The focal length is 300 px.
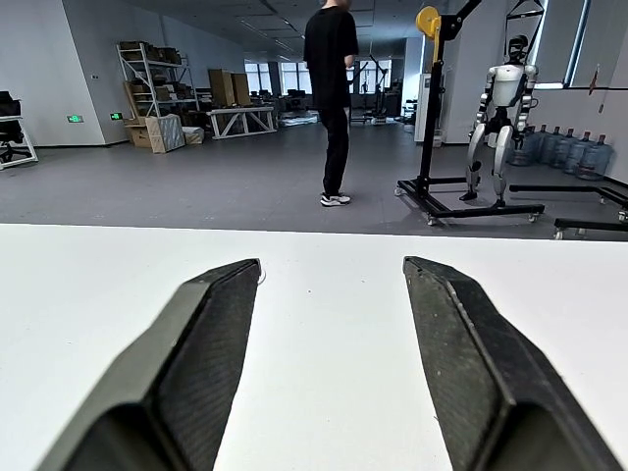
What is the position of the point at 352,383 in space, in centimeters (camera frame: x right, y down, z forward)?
(2.0, 10.0, 22.2)

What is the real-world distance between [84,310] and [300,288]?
223 millimetres

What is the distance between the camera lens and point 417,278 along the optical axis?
0.09 meters

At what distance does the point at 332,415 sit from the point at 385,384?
46 mm

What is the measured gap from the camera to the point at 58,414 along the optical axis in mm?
206

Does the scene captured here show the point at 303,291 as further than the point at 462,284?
Yes

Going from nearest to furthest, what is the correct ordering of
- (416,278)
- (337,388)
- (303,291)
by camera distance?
1. (416,278)
2. (337,388)
3. (303,291)

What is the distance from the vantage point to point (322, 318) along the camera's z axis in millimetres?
286

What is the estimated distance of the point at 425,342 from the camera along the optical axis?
0.08 metres

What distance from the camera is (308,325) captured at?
0.914 feet

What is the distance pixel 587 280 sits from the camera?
328 millimetres

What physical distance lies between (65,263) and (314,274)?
0.34 metres

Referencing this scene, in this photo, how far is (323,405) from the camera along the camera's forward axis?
0.21 metres

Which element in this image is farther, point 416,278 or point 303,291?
point 303,291

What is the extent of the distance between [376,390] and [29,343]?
0.31 metres

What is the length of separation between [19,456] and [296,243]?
321 millimetres

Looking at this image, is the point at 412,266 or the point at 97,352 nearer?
the point at 412,266

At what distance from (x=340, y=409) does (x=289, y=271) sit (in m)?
0.19

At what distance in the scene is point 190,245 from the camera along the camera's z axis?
0.43 metres

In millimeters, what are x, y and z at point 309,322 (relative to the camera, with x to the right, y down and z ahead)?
(-16, 69, 281)

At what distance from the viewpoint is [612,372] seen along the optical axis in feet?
0.73

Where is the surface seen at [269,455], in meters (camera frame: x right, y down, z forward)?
(-0.035, 0.124, 0.180)

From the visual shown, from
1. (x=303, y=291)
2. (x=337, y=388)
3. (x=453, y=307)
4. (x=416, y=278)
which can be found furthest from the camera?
(x=303, y=291)
